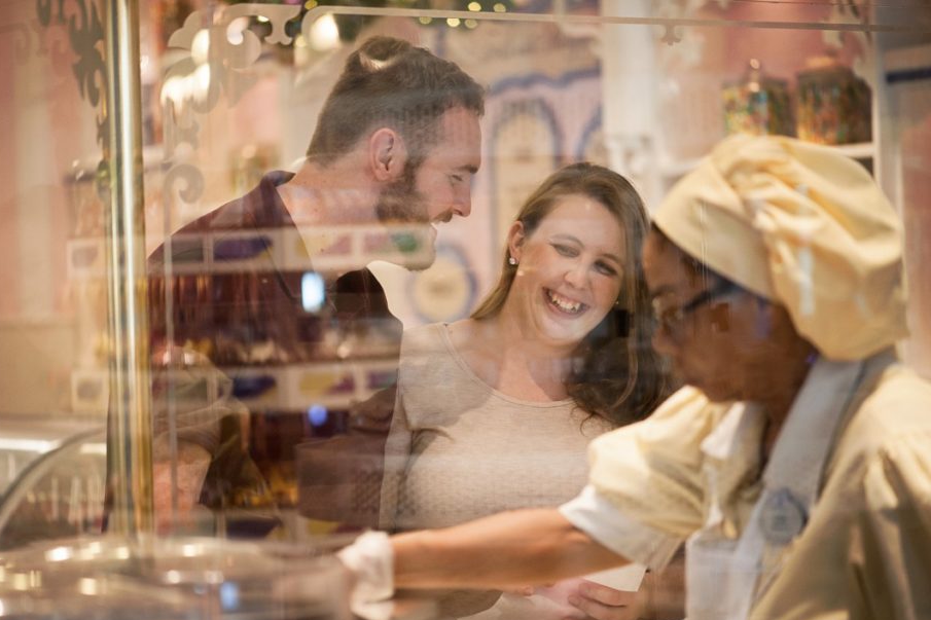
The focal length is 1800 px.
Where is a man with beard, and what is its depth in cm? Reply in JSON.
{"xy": [263, 277], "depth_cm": 222.3}
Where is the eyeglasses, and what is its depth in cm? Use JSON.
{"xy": [690, 306], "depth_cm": 222.6}
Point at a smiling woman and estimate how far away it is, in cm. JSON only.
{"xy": [532, 429], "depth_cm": 224.3}
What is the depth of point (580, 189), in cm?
223.6
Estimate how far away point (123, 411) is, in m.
2.227
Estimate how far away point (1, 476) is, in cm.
225.3
